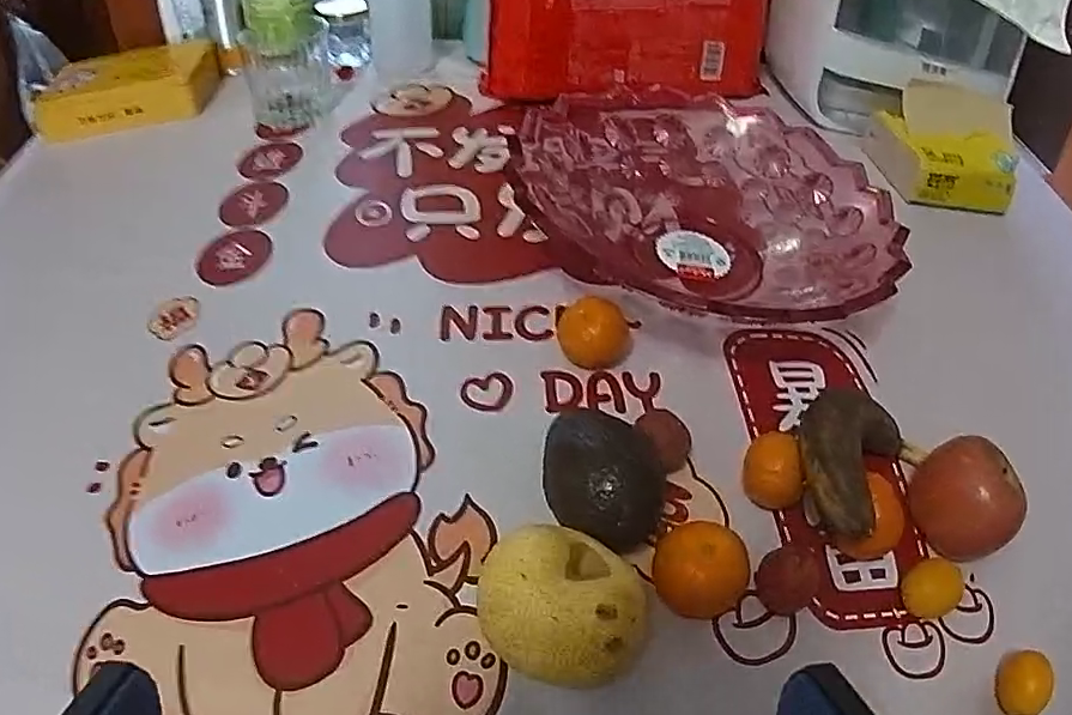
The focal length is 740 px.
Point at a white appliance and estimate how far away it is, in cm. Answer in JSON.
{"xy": [854, 30], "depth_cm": 52.7}
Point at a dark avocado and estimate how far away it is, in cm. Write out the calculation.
Position in the image: (600, 467)
Edge pixels: (545, 448), (662, 508)
Span in the image = √((662 - 545)² + (508 - 448)²) = 131 px
Physical span ≈ 6.0 cm
Depth = focal length × physical span / span in the image = 740 × 6.0 / 131 = 33.9 cm
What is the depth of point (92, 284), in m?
0.484
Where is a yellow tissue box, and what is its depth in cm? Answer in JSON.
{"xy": [128, 89], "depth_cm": 60.0}
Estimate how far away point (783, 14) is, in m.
0.603
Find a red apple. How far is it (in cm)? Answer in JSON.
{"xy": [967, 495], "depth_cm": 31.6}
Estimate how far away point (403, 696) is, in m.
0.313
